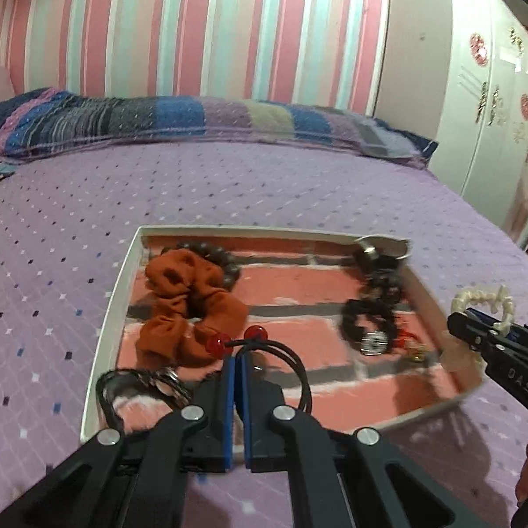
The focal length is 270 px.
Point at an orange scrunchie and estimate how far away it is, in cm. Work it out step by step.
Pixel: (187, 304)
Endpoints: (154, 303), (247, 315)
Apparent size = √((247 - 154)² + (315 - 303)²) = 94 px
Real size ≈ 7.6 cm
Distance from the camera = focal length × real size / apparent size = 270 × 7.6 / 94 = 21.8 cm
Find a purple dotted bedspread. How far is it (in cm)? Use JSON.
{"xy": [15, 273], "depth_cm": 26.1}
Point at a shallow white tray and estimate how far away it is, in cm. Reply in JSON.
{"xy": [112, 304], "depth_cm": 20.2}
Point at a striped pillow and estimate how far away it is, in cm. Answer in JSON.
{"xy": [169, 119], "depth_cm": 74.9}
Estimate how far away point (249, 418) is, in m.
0.08
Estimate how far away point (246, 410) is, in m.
0.08
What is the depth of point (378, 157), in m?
0.97
